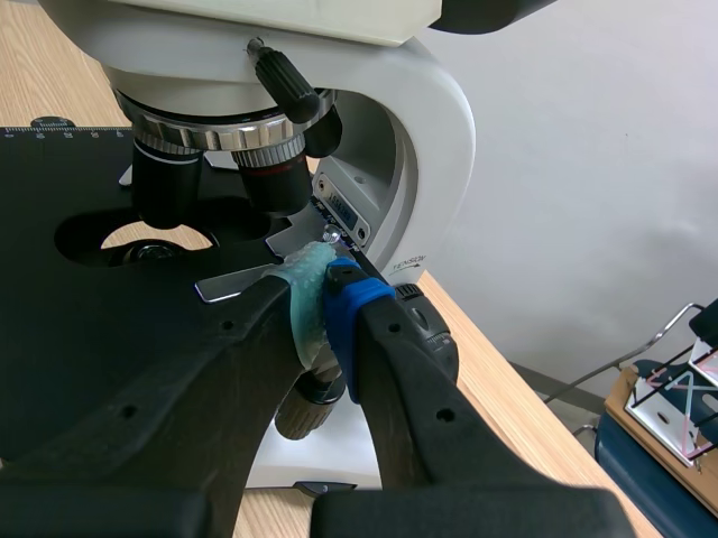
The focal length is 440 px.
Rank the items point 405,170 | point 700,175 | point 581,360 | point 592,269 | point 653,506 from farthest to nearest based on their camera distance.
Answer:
point 581,360 > point 592,269 > point 700,175 > point 653,506 > point 405,170

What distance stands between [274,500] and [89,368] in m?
0.213

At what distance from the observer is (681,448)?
0.920 meters

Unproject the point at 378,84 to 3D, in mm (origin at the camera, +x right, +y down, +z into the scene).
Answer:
(4, -56, 135)

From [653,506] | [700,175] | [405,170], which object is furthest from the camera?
[700,175]

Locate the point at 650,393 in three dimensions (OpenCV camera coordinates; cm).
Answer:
(64.0, 28.7, 97.7)

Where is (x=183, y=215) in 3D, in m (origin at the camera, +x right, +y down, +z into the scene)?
(-0.069, -0.019, 0.166)

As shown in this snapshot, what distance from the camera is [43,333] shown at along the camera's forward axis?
12.3 centimetres

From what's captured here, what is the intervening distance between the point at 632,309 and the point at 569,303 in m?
0.184

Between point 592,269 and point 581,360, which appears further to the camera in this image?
point 581,360

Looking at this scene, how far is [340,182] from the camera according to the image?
0.224 m

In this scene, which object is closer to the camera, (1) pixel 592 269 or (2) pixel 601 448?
(2) pixel 601 448

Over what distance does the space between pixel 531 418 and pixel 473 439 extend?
0.423m

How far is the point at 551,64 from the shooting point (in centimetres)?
89.9

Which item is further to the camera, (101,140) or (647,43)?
(647,43)

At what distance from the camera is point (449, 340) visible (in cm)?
24.7

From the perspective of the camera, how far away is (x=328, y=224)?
0.214 metres

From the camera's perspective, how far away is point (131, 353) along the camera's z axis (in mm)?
128

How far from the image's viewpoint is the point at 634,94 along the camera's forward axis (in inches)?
36.66

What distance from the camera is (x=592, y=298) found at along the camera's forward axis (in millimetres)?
1280

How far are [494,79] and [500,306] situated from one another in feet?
2.243

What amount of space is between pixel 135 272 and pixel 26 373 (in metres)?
0.045

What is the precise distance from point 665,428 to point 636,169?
1.950ft
